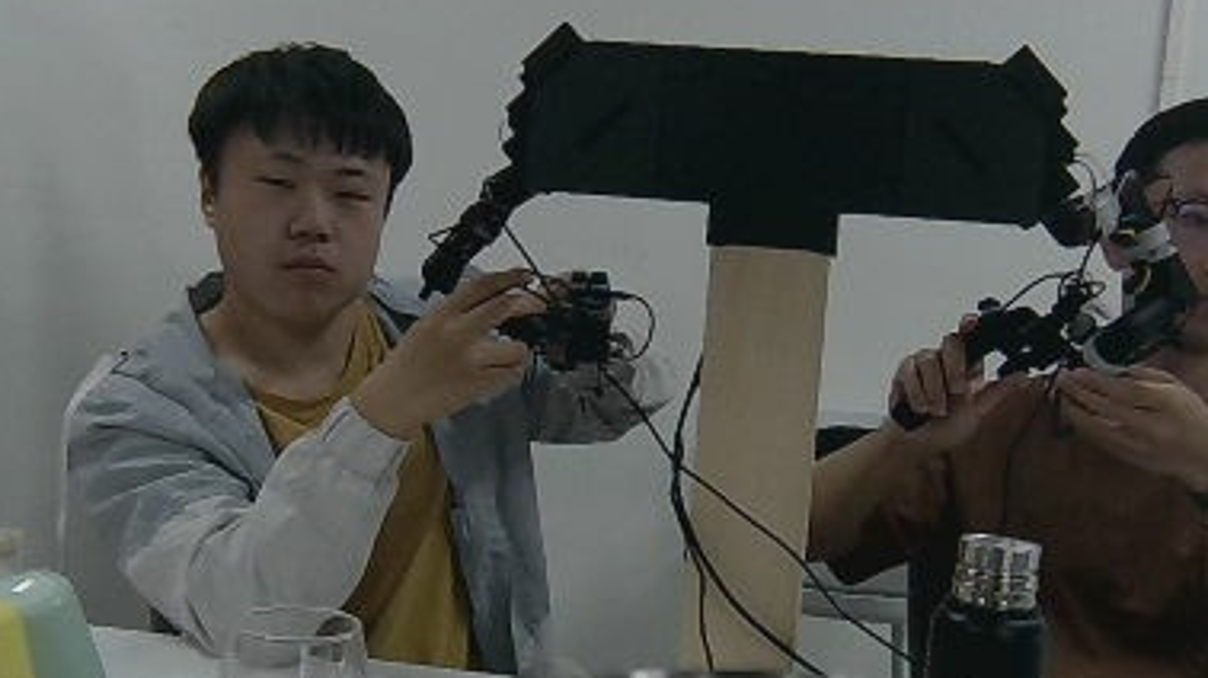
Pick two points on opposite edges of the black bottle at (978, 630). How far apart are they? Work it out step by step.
Real size ≈ 6.5 cm
Opposite edges: (932, 625), (1044, 638)
Apparent size = √((1044 − 932)² + (638 − 625)²) = 113 px
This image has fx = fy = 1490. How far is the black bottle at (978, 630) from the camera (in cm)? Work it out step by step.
Distance from the camera = focal length × real size ÷ apparent size = 1490 × 6.5 ÷ 113 = 85.7 cm
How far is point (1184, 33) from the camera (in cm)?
228.9
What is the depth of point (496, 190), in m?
1.255
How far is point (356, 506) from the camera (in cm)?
122.2
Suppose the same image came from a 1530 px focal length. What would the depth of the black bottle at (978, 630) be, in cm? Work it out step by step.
Distance from the camera = focal length × real size ÷ apparent size = 1530 × 6.5 ÷ 113 = 88.0 cm
